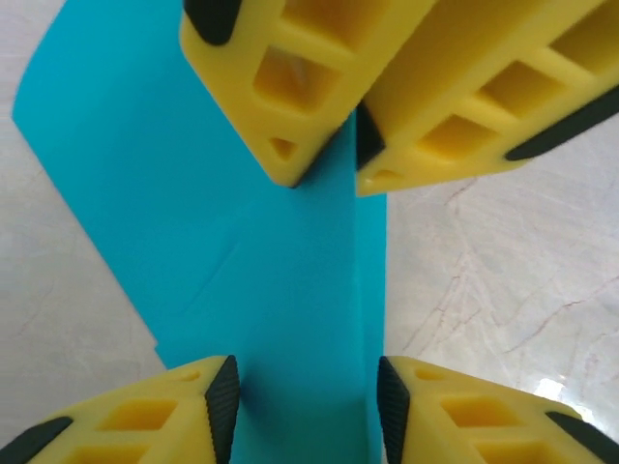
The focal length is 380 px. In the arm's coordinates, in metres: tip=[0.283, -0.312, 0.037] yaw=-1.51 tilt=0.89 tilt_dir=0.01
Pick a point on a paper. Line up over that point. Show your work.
Paper: at (194, 174)
Where the gripper would land: (307, 376)
Gap right in the picture ≈ -0.034 m
Gap up in the picture ≈ 0.059 m
Picture right, in the arm's axes = (cos(yaw), sin(yaw)) = (cos(-1.51), sin(-1.51)) = (0.061, -0.998)
Picture up, in the arm's axes = (-sin(yaw), cos(yaw)) = (0.998, 0.061)
Move = gap right * picture right + gap up * picture up = -0.034 * (0.061, -0.998) + 0.059 * (0.998, 0.061) = (0.057, 0.038) m
Target = tip + move = (0.283, -0.312) + (0.057, 0.038) = (0.340, -0.274) m
Length of the move = sqrt(0.057^2 + 0.038^2) = 0.069 m
Lined up already (within 0.02 m)? 0.069 >= 0.02, so no
